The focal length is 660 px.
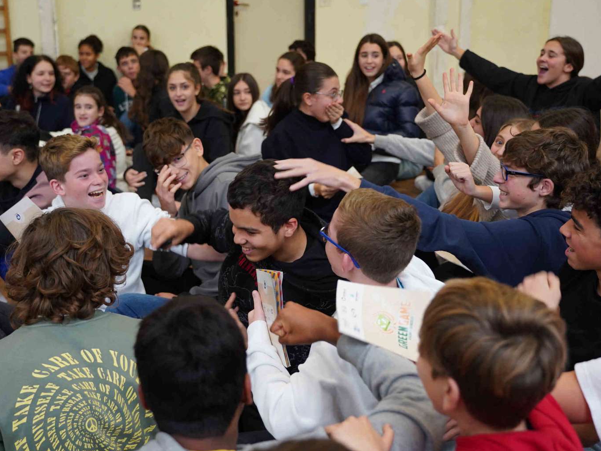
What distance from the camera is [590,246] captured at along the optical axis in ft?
5.49

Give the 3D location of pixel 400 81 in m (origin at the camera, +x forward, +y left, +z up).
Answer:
(4.84, -0.73, 1.05)

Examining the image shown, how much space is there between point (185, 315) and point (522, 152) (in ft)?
4.91

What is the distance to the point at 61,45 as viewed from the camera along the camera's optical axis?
7500mm

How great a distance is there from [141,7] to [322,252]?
6583 millimetres

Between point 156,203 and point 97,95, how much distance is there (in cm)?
112

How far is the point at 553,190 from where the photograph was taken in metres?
2.19

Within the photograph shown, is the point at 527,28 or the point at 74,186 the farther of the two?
the point at 527,28

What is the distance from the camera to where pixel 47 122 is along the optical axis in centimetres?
532

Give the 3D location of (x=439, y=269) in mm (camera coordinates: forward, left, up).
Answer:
(2711, -569, -178)

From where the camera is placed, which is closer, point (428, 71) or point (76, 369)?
point (76, 369)

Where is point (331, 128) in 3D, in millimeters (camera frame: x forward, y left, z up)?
(3701, -174, 539)

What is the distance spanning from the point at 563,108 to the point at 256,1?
6308mm

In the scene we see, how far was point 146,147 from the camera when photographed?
9.68 feet

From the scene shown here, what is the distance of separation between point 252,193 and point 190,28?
259 inches

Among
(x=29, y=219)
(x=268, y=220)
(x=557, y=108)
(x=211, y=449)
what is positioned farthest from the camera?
(x=557, y=108)

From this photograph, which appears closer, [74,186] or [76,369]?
[76,369]

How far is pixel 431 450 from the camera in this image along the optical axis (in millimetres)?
1123

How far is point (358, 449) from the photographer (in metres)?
0.98

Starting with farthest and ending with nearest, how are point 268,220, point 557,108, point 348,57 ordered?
point 348,57, point 557,108, point 268,220

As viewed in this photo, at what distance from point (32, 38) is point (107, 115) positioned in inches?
130

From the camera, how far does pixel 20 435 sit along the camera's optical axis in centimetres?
133

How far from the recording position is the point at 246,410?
1.88 metres
